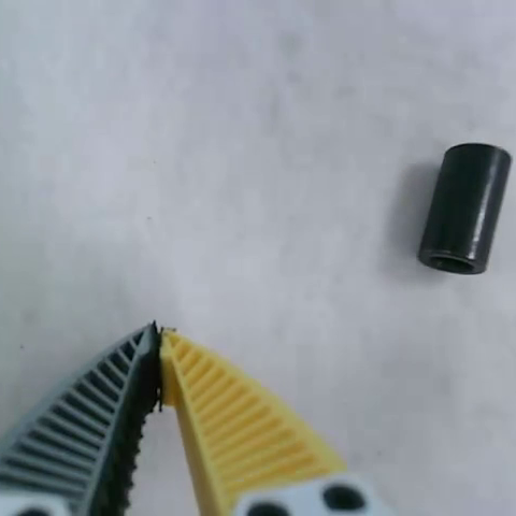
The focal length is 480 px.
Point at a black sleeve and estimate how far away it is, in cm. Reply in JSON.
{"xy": [463, 209], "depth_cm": 13.5}
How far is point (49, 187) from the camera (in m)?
0.156
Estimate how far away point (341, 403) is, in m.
0.142
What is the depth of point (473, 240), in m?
0.134
